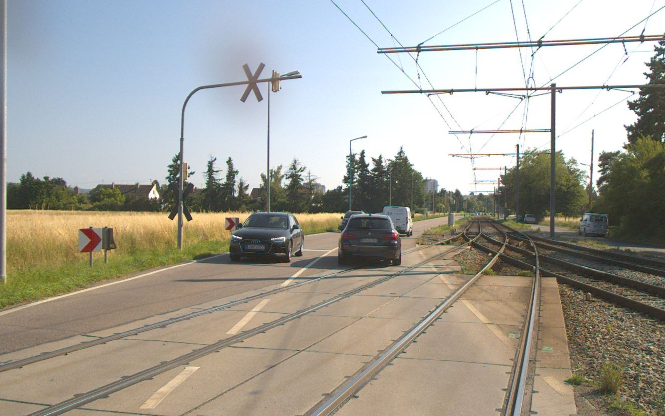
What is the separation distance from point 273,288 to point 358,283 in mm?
1963

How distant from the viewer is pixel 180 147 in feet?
73.5

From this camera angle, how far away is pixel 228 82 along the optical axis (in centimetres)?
2218

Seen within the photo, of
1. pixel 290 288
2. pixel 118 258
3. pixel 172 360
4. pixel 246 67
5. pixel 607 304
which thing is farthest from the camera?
pixel 246 67

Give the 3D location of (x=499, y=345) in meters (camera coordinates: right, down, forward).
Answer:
(1.97, 1.54, 7.80)

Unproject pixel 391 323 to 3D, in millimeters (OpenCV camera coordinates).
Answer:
(816, 1530, 9277)

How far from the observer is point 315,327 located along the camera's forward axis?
8.96 m

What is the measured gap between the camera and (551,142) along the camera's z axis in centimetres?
4850

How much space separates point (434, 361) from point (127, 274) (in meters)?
10.0

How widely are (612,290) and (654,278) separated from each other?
9.37ft

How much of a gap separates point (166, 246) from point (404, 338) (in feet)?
55.2

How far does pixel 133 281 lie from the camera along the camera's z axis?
45.6ft

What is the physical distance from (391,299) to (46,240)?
8.73 m

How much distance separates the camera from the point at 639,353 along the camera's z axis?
772 centimetres

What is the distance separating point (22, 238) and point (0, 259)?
10.6 feet

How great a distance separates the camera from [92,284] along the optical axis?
13.2 metres

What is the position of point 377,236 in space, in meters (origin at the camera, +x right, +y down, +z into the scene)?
(1.24, 0.75, 18.61)

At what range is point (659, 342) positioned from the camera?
28.8ft

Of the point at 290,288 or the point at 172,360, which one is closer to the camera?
the point at 172,360

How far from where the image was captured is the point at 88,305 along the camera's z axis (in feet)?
35.1

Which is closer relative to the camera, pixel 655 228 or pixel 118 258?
pixel 118 258

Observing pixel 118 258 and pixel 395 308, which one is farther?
pixel 118 258

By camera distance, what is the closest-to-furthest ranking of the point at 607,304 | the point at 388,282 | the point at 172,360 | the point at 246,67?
the point at 172,360 < the point at 607,304 < the point at 388,282 < the point at 246,67
